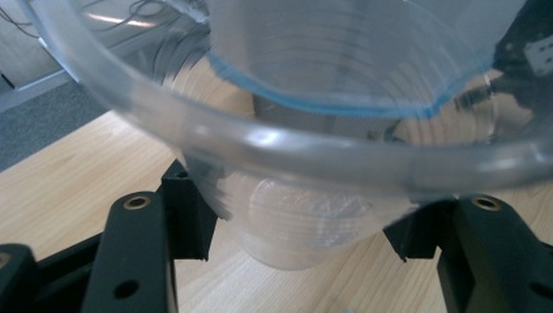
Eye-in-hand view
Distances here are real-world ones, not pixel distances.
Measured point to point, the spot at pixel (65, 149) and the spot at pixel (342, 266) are 37 centimetres apart.
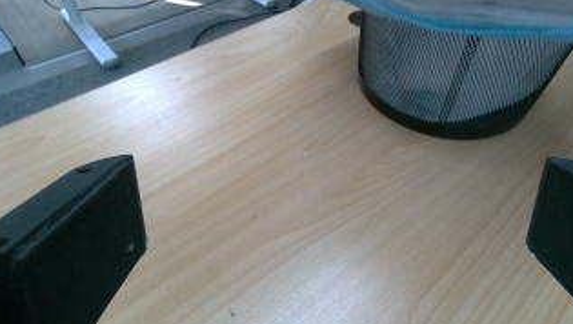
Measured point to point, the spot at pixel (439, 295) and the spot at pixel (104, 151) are 30 centimetres apart.
